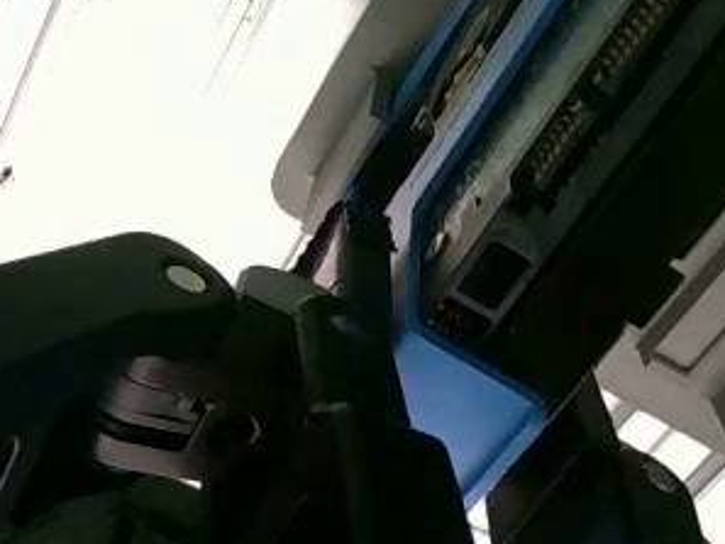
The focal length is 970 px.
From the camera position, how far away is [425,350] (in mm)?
119

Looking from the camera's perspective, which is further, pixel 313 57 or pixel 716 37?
pixel 313 57

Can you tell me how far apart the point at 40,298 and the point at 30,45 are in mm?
194

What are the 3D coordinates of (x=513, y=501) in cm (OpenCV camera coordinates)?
(2.1, 3.3, 13.5)

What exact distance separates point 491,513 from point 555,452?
15 millimetres

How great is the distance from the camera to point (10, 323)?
0.287 feet

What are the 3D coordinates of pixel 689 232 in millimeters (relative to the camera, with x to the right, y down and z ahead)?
(38, -4, 112)

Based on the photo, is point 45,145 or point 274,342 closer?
point 274,342

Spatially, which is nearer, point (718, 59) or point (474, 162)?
point (718, 59)

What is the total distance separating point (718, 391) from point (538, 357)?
0.190 m

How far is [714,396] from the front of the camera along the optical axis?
0.290 meters

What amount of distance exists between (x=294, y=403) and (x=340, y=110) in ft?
0.543

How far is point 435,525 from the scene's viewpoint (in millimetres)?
82

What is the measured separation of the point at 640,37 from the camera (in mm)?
111

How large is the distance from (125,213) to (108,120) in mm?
28

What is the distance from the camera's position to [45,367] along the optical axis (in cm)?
8.7

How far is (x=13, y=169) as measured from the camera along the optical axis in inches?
11.10

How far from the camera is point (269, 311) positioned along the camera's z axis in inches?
4.65

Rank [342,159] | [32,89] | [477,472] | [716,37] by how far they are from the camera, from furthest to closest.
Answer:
1. [32,89]
2. [342,159]
3. [477,472]
4. [716,37]

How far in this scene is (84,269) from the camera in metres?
0.100

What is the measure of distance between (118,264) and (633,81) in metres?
0.061

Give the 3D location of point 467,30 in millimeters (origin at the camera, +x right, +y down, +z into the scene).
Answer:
(21, -48, 200)

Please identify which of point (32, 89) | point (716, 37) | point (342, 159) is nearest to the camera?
point (716, 37)
